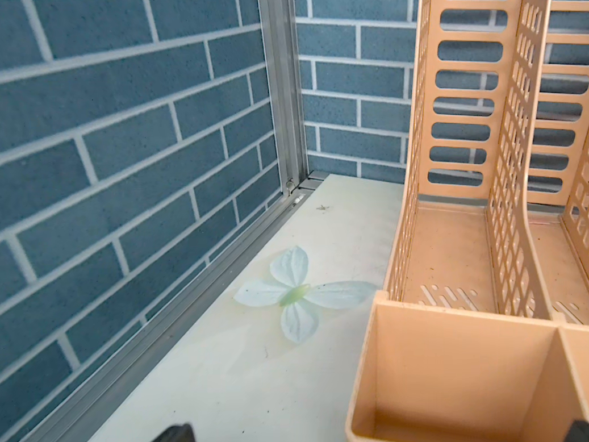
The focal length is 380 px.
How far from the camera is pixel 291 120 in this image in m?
0.53

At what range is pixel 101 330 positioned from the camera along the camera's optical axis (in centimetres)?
36.8

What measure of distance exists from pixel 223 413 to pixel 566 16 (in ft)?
1.43

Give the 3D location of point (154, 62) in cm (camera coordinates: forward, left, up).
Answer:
(36.7, 11.8, 13.0)

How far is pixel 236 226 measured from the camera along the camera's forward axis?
50.5cm

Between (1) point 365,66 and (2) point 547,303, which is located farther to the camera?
(1) point 365,66

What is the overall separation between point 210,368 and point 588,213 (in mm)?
341

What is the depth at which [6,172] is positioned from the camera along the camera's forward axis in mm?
290

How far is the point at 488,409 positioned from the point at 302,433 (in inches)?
4.42

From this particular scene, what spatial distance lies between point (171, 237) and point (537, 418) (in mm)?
354

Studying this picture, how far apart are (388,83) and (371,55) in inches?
1.45

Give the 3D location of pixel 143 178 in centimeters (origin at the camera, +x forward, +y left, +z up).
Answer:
(38.1, 12.9, 3.6)

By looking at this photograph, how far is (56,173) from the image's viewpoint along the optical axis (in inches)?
12.48

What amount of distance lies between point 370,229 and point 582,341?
0.27 metres

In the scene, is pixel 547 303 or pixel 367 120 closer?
pixel 547 303

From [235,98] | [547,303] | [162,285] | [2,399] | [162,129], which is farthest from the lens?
[235,98]

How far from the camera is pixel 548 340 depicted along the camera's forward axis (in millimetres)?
150

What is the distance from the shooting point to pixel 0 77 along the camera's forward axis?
27.6 centimetres

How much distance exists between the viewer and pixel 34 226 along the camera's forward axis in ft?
1.02

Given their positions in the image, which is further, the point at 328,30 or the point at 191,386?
the point at 328,30

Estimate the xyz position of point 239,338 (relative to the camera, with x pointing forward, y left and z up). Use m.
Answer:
(0.311, 0.038, -0.084)

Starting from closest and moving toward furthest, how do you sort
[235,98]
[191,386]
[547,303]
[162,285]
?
[547,303]
[191,386]
[162,285]
[235,98]

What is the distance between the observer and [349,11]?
44.9 cm
